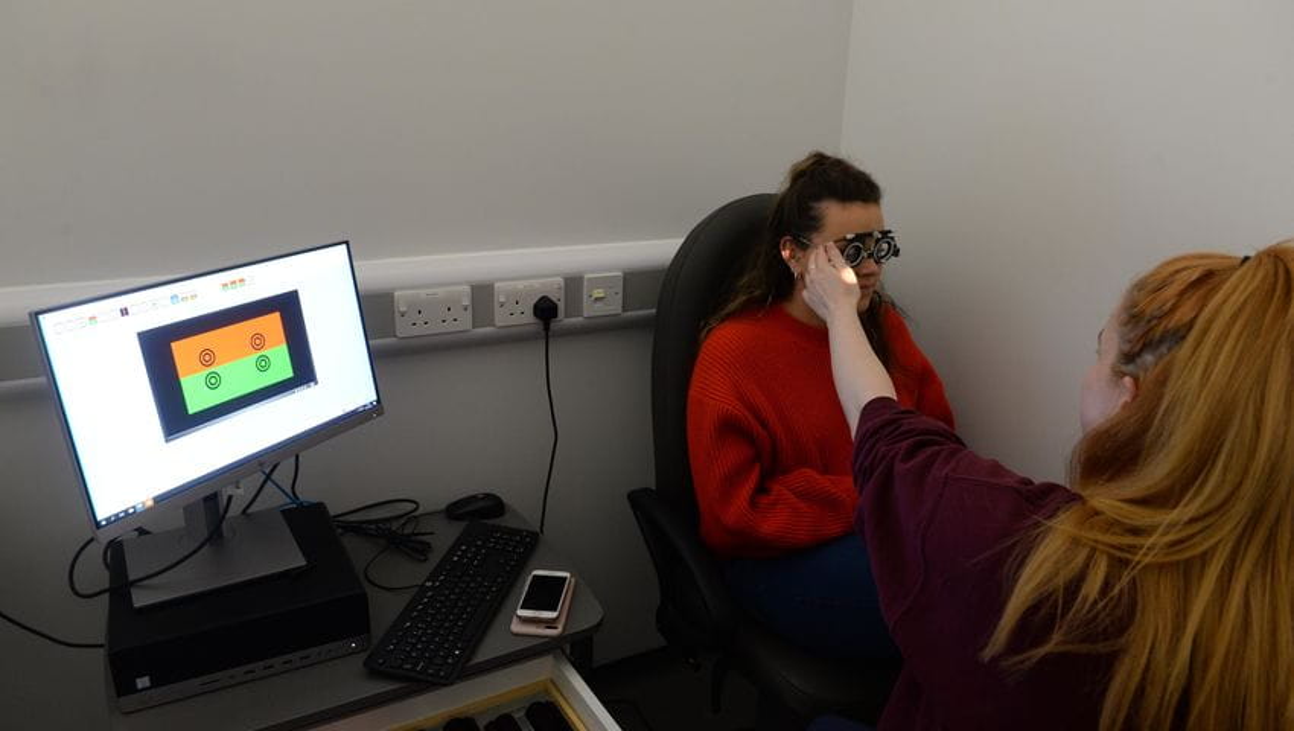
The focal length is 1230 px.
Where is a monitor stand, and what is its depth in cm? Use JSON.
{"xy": [216, 558], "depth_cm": 164.9}
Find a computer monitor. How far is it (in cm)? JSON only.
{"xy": [207, 404], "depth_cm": 158.9}
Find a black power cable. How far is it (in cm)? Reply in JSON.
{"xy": [547, 320], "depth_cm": 210.1}
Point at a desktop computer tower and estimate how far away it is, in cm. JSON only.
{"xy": [238, 625], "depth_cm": 153.9}
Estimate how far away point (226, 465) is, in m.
1.627
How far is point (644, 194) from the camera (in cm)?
220.1
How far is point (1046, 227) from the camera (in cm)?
204.1
